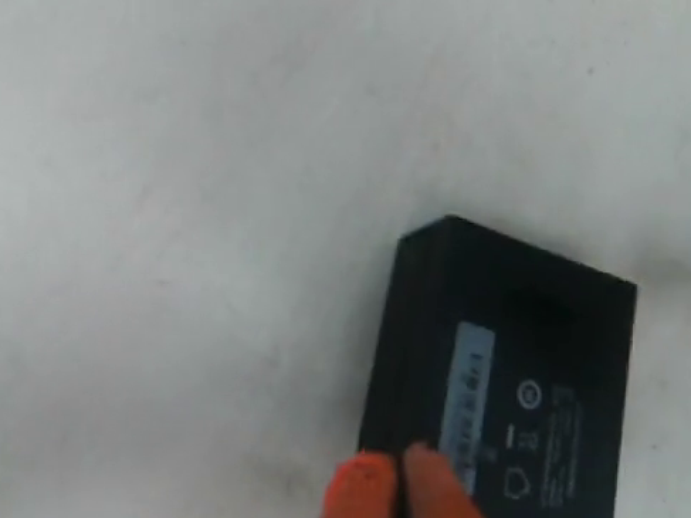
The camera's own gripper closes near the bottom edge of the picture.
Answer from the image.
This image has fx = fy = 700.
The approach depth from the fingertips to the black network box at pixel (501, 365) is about 21 mm.
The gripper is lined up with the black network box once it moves 18 mm right and 15 mm up.
